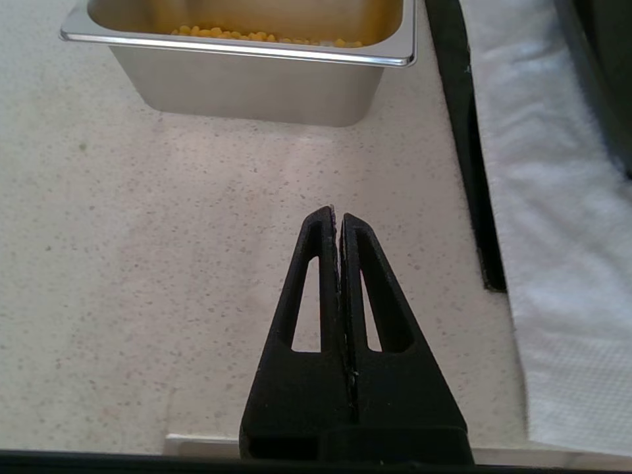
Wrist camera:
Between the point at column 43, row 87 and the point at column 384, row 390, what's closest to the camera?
The point at column 384, row 390.

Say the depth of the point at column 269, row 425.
Approx. 7.0 cm.

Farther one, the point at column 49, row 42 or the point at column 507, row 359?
The point at column 49, row 42.

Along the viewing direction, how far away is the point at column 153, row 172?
Approx. 35.1 cm.

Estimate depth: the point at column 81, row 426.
Approx. 25.2 cm.

